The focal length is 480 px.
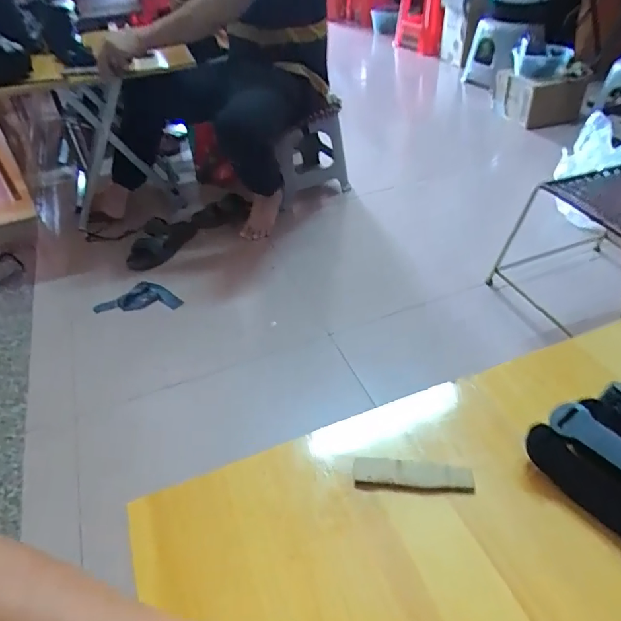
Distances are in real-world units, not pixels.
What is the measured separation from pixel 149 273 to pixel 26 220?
1.968 feet

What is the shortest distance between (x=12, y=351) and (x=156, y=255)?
1.742ft

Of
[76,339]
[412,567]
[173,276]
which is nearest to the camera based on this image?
[412,567]

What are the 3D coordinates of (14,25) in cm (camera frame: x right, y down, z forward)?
(-87.9, -84.5, 143.2)

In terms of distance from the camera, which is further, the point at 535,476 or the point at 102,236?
the point at 102,236

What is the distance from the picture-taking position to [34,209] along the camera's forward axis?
5.902 ft

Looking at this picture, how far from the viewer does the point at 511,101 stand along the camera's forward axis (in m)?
2.551

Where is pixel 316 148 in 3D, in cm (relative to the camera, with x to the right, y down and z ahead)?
(2.7, -70.1, 209.5)

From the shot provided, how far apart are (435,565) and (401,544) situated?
0.082 ft

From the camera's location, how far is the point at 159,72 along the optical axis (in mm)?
1426

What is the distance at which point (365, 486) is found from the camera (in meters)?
0.354

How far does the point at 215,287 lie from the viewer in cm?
157.9

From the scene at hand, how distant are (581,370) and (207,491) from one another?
1.138 feet

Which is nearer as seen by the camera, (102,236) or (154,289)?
(154,289)

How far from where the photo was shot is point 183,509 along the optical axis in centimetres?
35.2

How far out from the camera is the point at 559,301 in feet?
4.862

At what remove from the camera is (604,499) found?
340 millimetres

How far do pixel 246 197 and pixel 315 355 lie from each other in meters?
0.675

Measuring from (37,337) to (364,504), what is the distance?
1.220m

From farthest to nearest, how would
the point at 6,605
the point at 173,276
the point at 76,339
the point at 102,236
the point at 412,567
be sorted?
the point at 102,236 → the point at 173,276 → the point at 76,339 → the point at 412,567 → the point at 6,605

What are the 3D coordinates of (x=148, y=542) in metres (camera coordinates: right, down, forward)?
(-0.113, 0.162, 0.338)

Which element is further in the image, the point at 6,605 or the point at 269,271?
the point at 269,271

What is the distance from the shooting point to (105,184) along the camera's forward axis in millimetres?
1712
